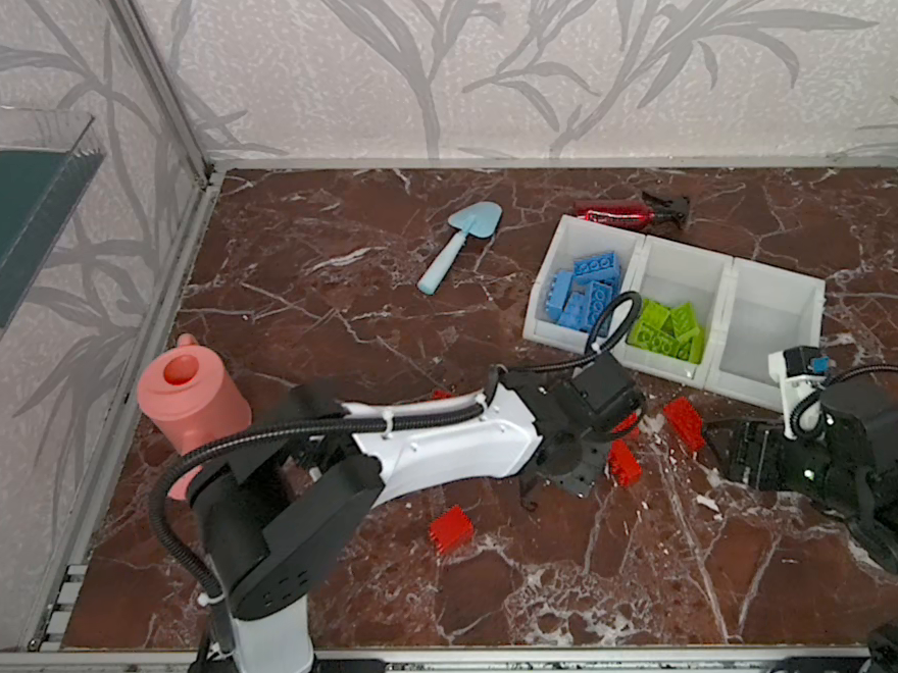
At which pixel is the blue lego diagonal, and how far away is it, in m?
(557, 291), 1.042 m
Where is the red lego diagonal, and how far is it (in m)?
(684, 416), 0.928 m
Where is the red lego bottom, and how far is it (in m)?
(452, 529), 0.840 m
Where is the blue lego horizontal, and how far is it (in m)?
(606, 266), 1.043 m
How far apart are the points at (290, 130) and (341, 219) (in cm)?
18.4
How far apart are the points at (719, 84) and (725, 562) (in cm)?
68.3
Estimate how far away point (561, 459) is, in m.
0.656
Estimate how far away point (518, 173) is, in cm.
121.7
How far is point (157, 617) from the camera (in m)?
0.803
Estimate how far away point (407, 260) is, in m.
1.108
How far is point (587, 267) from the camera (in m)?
1.054
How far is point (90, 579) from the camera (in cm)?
83.3
